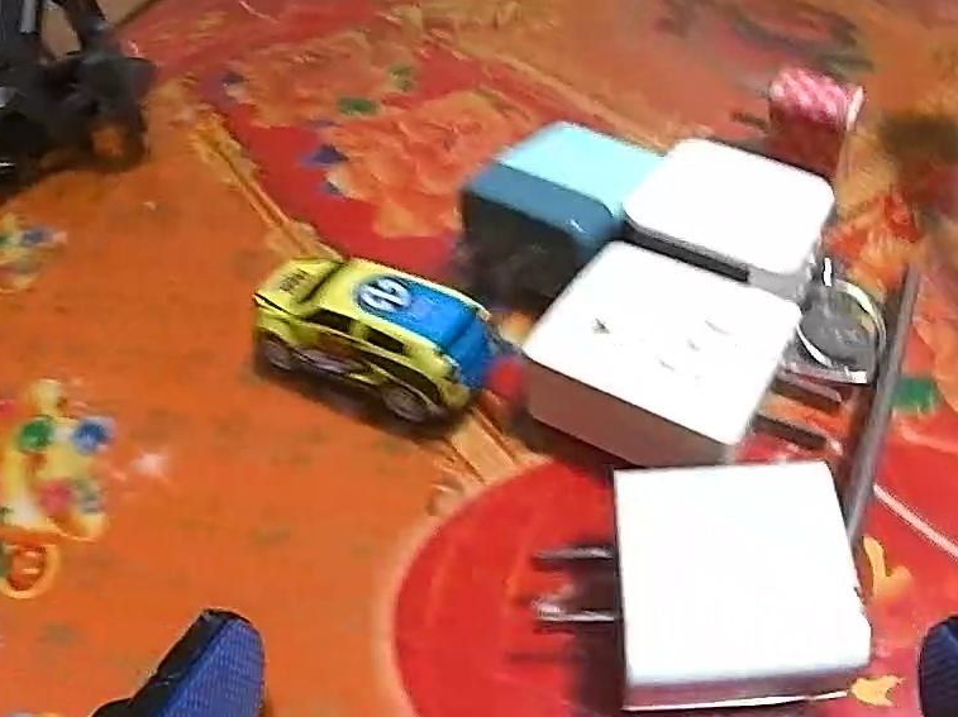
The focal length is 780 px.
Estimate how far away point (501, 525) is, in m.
0.166
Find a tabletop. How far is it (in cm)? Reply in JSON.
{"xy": [20, 305], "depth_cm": 21.0}
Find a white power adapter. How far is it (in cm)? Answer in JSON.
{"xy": [659, 355], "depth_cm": 16.2}
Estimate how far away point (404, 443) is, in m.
0.180
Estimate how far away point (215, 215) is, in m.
0.241
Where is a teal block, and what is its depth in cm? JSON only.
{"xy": [546, 204], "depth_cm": 19.2}
